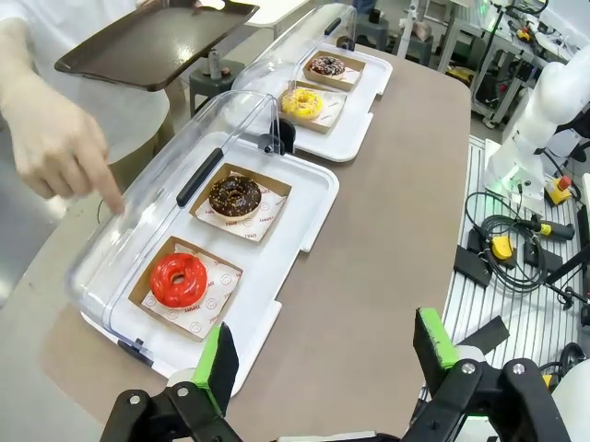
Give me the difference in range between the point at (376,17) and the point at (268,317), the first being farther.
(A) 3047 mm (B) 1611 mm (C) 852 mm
(B)
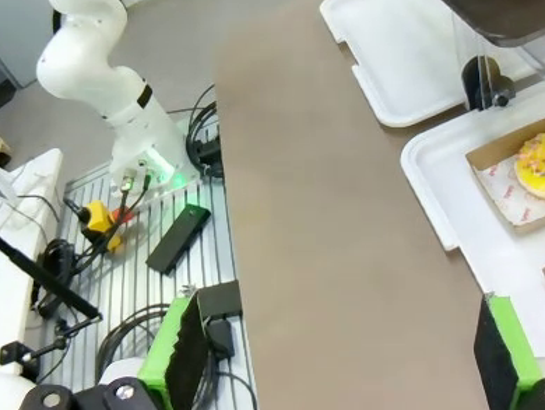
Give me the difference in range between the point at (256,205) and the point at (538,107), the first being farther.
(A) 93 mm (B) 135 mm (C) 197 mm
(B)
